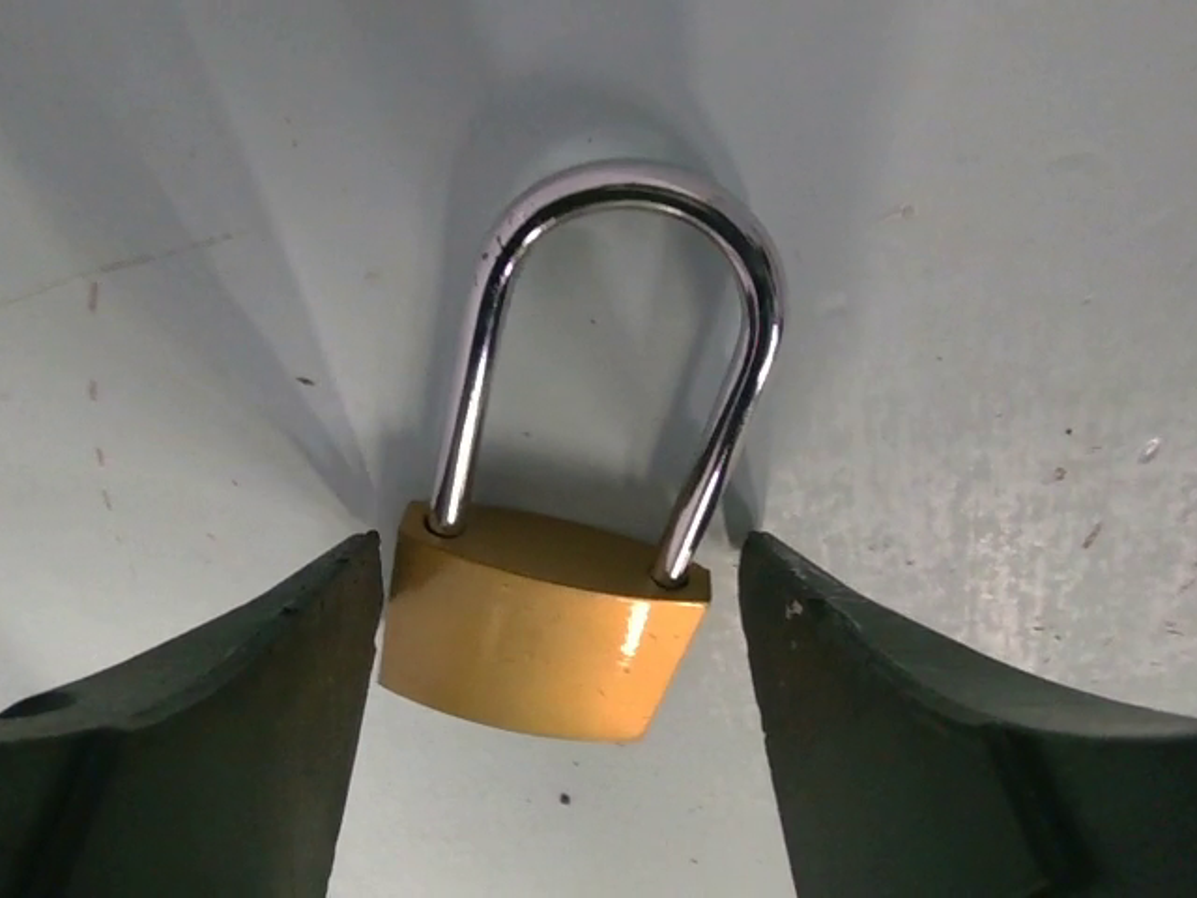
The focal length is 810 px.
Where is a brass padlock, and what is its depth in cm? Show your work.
Position in the image: (541, 612)
Opposite edges: (453, 412), (723, 484)
Span in the image = sqrt((723 - 453)^2 + (484 - 412)^2) = 279 px
Actual span: about 4.6 cm
Depth = focal length * actual span / span in the image = 810 * 4.6 / 279 = 13.4 cm
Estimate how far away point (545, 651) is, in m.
0.142
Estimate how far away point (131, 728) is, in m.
0.064
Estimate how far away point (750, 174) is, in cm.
10.9
